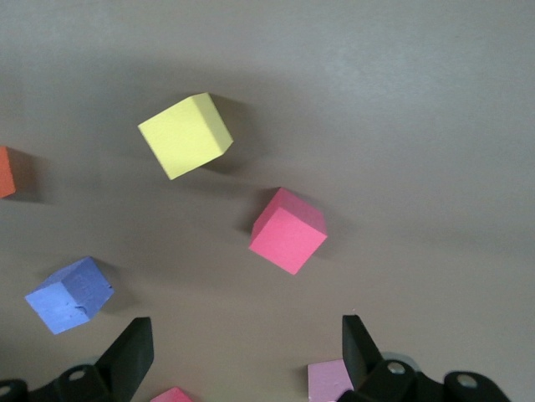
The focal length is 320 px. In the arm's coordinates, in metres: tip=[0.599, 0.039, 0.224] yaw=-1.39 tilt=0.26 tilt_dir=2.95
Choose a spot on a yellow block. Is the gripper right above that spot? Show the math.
Yellow block: pixel (186, 136)
Going straight down, the gripper lands at: (276, 185)
Error right in the picture ≈ -0.078 m
Error up in the picture ≈ 0.067 m
Picture right, in the arm's axes = (cos(yaw), sin(yaw)) = (cos(-1.39), sin(-1.39)) = (0.180, -0.984)
Picture up, in the arm's axes = (-sin(yaw), cos(yaw)) = (0.984, 0.180)
Move = error right × picture right + error up × picture up = -0.078 × (0.180, -0.984) + 0.067 × (0.984, 0.180) = (0.052, 0.089) m
New position = tip + move = (0.599, 0.039) + (0.052, 0.089) = (0.651, 0.128) m
Distance to move = √(0.052² + 0.089²) = 0.103 m
Lined up (within 0.02 m)? 0.103 ≥ 0.02, so no
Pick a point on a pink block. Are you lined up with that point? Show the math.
Pink block: pixel (288, 230)
Going straight down, the gripper lands at: (276, 185)
Error right in the picture ≈ 0.016 m
Error up in the picture ≈ -0.029 m
Picture right, in the arm's axes = (cos(yaw), sin(yaw)) = (cos(-1.39), sin(-1.39)) = (0.180, -0.984)
Picture up, in the arm's axes = (-sin(yaw), cos(yaw)) = (0.984, 0.180)
Move = error right × picture right + error up × picture up = 0.016 × (0.180, -0.984) + (-0.029) × (0.984, 0.180) = (-0.026, -0.021) m
New position = tip + move = (0.599, 0.039) + (-0.026, -0.021) = (0.573, 0.018) m
Distance to move = √((-0.026)² + (-0.021)²) = 0.033 m
Lined up (within 0.02 m)? 0.033 ≥ 0.02, so no
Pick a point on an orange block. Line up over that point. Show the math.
Orange block: pixel (6, 175)
Going straight down, the gripper lands at: (276, 185)
Error right in the picture ≈ -0.325 m
Error up in the picture ≈ 0.013 m
Picture right, in the arm's axes = (cos(yaw), sin(yaw)) = (cos(-1.39), sin(-1.39)) = (0.180, -0.984)
Picture up, in the arm's axes = (-sin(yaw), cos(yaw)) = (0.984, 0.180)
Move = error right × picture right + error up × picture up = -0.325 × (0.180, -0.984) + 0.013 × (0.984, 0.180) = (-0.046, 0.322) m
New position = tip + move = (0.599, 0.039) + (-0.046, 0.322) = (0.553, 0.361) m
Distance to move = √((-0.046)² + 0.322²) = 0.325 m
Lined up before moving (within 0.02 m)? 0.325 ≥ 0.02, so no
